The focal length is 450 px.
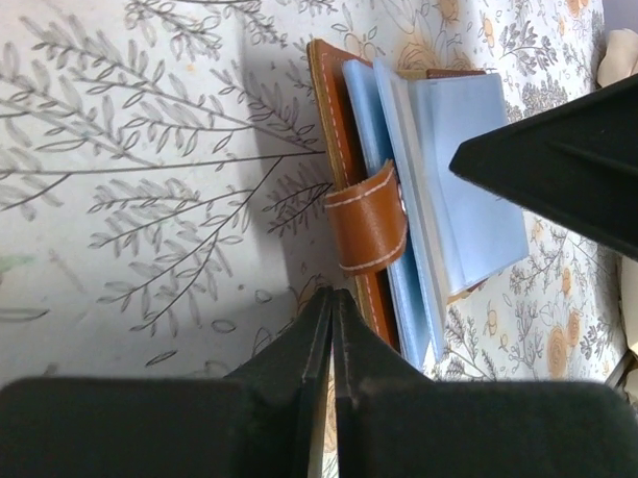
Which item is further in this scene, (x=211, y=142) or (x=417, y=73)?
(x=417, y=73)

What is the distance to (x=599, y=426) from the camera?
0.100ft

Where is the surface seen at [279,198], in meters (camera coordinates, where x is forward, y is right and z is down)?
(0.142, -0.012, -0.013)

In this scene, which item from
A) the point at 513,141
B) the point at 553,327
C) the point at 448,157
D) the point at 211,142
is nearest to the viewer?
the point at 211,142

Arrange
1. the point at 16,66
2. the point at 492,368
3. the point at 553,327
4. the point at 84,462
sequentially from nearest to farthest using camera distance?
the point at 84,462, the point at 16,66, the point at 492,368, the point at 553,327

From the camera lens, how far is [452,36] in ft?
0.736

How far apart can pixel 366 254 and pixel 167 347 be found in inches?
2.20

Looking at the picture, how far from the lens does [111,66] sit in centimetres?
10.8

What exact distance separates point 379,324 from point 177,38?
0.312 feet

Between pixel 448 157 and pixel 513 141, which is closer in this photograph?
pixel 513 141

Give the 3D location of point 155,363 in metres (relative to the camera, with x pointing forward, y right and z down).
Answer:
(0.112, -0.040, 0.031)

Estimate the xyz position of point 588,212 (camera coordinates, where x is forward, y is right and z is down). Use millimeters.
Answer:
(140, 87, -8)

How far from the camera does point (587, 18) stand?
403 millimetres

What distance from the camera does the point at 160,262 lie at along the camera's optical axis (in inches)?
4.50

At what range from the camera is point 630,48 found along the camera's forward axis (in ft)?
1.302

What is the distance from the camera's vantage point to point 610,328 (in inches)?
16.12

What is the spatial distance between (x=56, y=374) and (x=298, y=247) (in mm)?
74

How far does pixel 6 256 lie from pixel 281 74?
3.63 inches

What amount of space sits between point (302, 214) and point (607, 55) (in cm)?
40.6

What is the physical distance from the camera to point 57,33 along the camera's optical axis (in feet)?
0.330

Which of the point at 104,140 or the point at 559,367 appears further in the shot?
the point at 559,367

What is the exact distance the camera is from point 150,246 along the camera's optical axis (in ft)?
0.370

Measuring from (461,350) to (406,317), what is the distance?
0.103m
